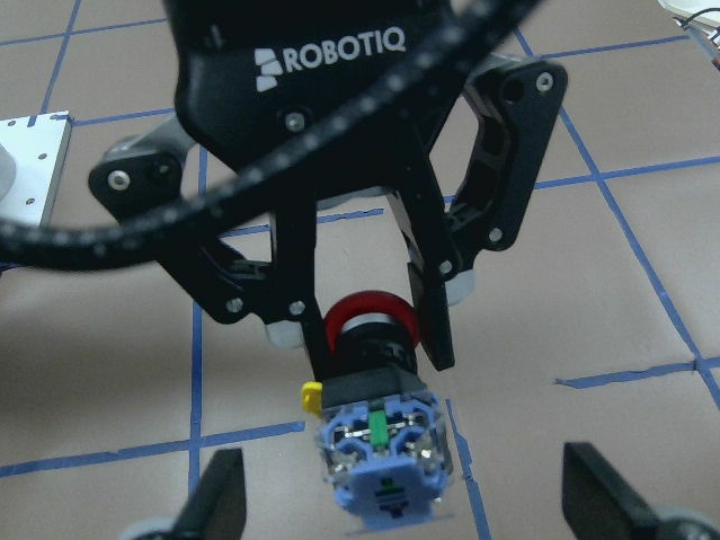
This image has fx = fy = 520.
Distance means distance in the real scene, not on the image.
The distance of point (285, 512) from point (327, 134) is about 39.1cm.
The distance of point (105, 111) from point (639, 23) is about 80.1cm.
The distance of point (470, 266) from point (665, 312) is about 43.8cm.
Relative to the camera, point (285, 512) sits at a depth of 44.2cm.
From the viewpoint of this photo, point (665, 312) is 52.1cm away.
Point (470, 266) has a depth from the camera of 17.6cm.
Measured from the camera, point (639, 23) is 78.5cm away.
Looking at point (596, 363) and point (105, 111), the one further back is point (105, 111).
